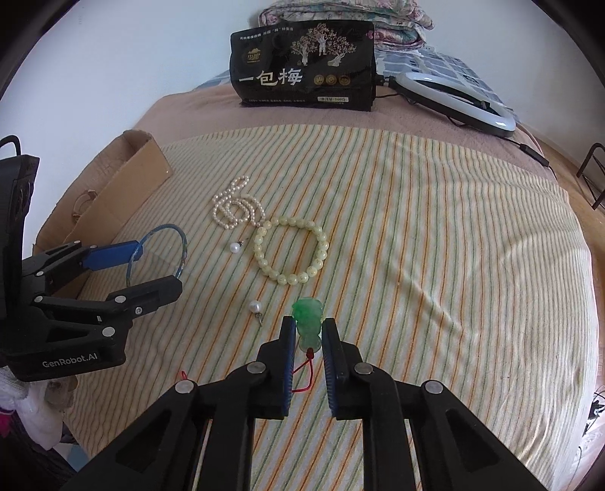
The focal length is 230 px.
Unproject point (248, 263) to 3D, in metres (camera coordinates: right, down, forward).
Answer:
(-0.044, 0.000, 0.179)

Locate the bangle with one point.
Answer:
(166, 226)

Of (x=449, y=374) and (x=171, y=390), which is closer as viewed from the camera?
(x=171, y=390)

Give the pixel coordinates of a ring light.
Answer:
(454,98)

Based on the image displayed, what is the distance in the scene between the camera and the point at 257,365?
3.00 inches

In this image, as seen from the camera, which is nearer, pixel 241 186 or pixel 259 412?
pixel 259 412

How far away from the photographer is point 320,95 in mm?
283

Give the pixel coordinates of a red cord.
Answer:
(303,378)

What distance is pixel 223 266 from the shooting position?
18.0 cm

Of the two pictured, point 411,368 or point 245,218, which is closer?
point 411,368

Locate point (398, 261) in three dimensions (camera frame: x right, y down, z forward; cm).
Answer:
(6.8, 0.0, 16.2)

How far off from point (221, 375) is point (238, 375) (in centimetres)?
8.6

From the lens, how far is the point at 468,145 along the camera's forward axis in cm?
23.1

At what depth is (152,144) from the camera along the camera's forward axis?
207 millimetres

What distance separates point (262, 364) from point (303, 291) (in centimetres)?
8.8

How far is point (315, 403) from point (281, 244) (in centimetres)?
11.9

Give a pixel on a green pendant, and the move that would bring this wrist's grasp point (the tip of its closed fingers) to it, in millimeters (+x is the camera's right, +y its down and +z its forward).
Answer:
(308,314), offset (1, -9, -6)

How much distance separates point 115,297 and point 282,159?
207 millimetres

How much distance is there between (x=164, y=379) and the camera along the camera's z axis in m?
0.140

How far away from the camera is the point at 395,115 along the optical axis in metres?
0.275

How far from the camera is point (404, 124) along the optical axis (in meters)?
0.261
